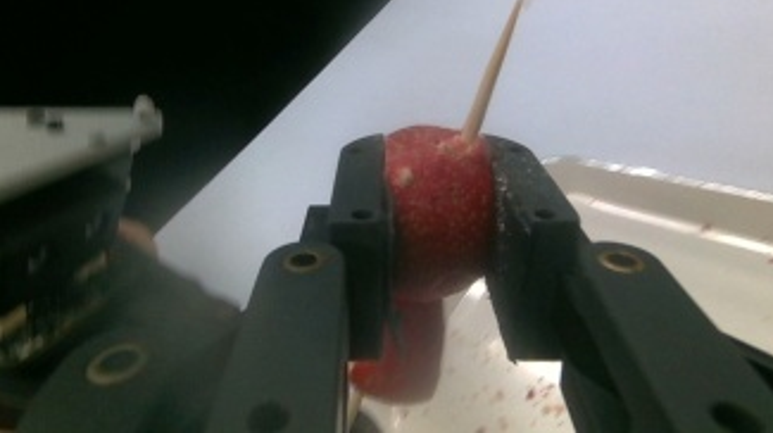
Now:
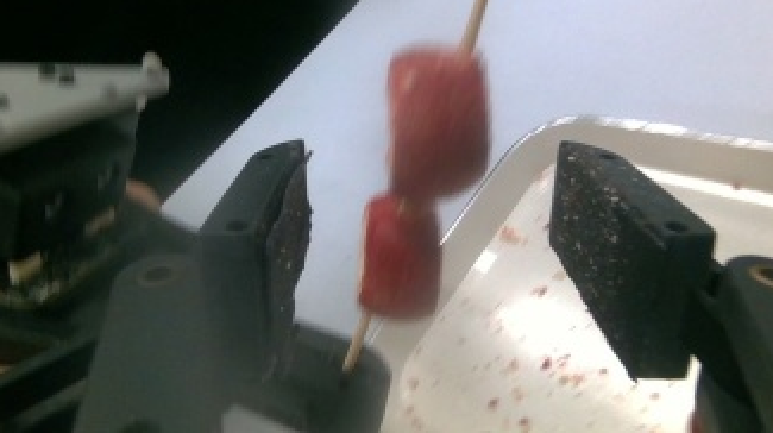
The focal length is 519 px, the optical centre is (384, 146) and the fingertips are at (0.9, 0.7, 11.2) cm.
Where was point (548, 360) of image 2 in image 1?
[532, 390]
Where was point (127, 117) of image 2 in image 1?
[119, 162]
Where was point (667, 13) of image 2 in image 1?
[649, 59]
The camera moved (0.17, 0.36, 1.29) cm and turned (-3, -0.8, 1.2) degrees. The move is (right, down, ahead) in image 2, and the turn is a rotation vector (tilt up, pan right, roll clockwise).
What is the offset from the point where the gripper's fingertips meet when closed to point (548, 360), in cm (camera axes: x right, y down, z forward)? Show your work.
Same point in image 1: (532, 390)
Lens distortion: small
Without the rotation = (532, 390) rotated by (3, 0.8, -1.2) degrees = (541, 355)
Disparity in x = 541 - 548 = -7 px, too small to triangulate
Estimated depth: about 17.6 cm
Right of the camera = (x - centre x) * depth / focal length = (548 - 384) * 17.6 / 519 = 5.6 cm
Down from the camera = (y - centre y) * depth / focal length = (360 - 146) * 17.6 / 519 = 7.3 cm
Offset = (right, down, depth) - fingertips = (5.6, 7.3, 17.6) - (0.9, 0.7, 11.2) = (4.7, 6.6, 6.4) cm
Between the fingers? no
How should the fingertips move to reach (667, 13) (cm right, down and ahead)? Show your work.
Same point in image 1: (649, 59)
Lens distortion: small, but the point shifts too little to triangulate reliably
Estimated depth: about 26.5 cm
Right of the camera: about 14.6 cm
Down from the camera: about -6.9 cm
Offset = (right, down, depth) - fingertips = (14.6, -6.9, 26.5) - (0.9, 0.7, 11.2) = (13.7, -7.6, 15.3) cm
Between the fingers? no
